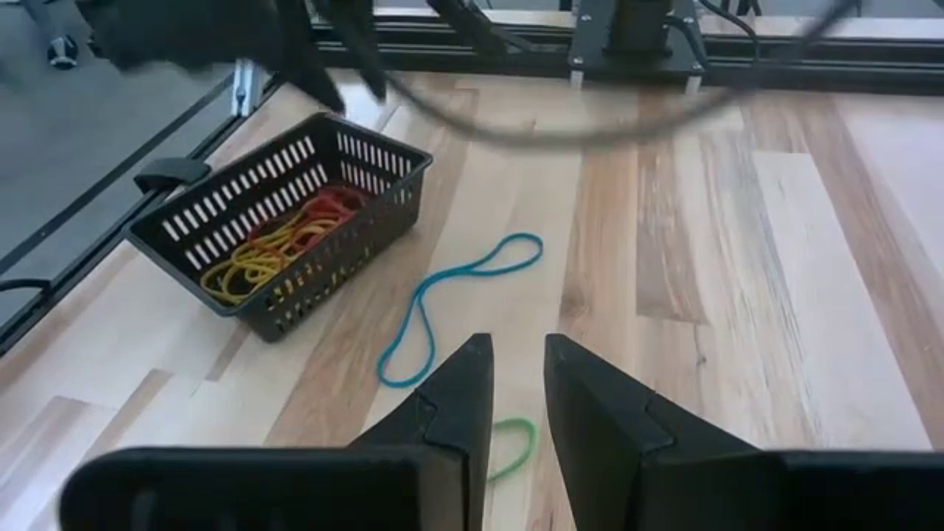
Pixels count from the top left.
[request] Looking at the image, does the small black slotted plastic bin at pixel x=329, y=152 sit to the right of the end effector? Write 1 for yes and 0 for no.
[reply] 0
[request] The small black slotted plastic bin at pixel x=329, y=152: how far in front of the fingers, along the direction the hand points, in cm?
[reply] 26.6
